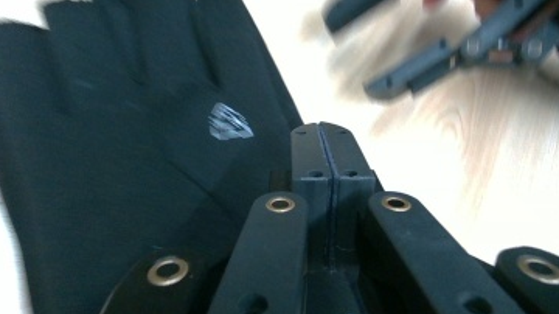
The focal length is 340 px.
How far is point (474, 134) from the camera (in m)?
0.210
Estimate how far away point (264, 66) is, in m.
0.171
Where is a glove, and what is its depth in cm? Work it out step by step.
Pixel: (131, 101)
Endpoints: (3, 197), (276, 70)
Size in pixels = sqrt((276 - 3)^2 + (197 - 70)^2) = 301 px
Real size: about 12.3 cm
Distance = focal length * real size / size in pixels = 340 * 12.3 / 301 = 13.9 cm
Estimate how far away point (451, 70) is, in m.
0.155
